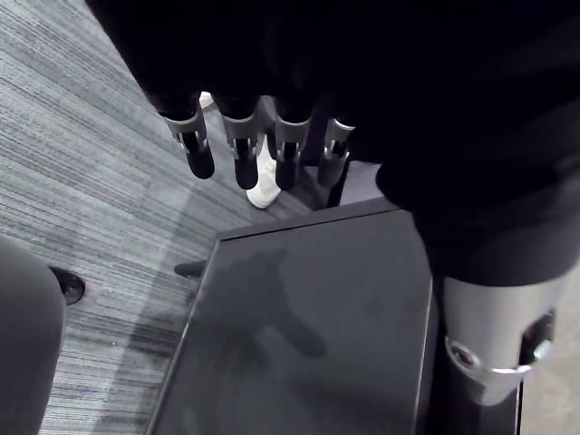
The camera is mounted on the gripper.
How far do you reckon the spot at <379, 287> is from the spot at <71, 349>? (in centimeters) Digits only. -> 58.1
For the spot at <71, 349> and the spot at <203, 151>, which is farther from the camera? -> spot at <71, 349>
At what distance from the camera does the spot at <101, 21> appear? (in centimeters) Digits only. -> 6.3
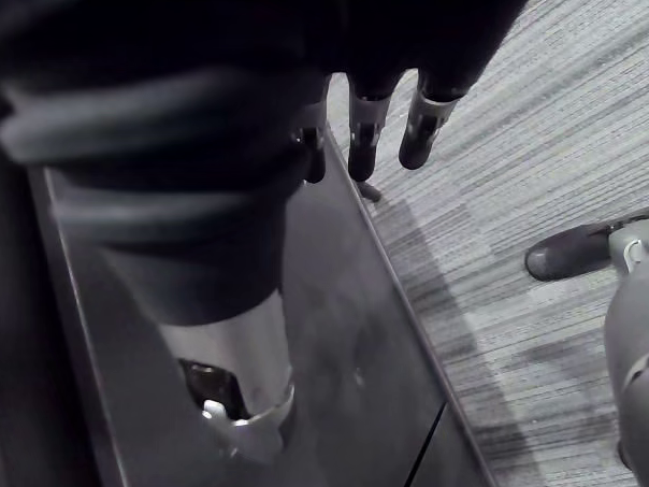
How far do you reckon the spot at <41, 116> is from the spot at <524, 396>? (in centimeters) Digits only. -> 67.0
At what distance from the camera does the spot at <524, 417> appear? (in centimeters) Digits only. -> 53.2
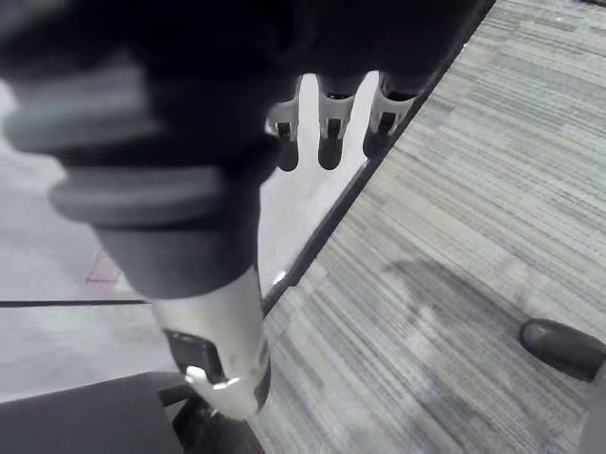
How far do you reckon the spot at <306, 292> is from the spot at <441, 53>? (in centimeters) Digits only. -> 74.6
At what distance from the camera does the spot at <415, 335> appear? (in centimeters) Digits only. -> 61.2
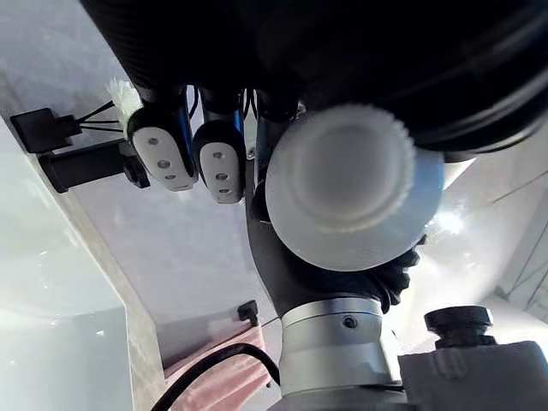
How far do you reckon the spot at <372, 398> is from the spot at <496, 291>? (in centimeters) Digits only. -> 177.6
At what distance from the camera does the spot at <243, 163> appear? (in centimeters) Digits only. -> 11.0
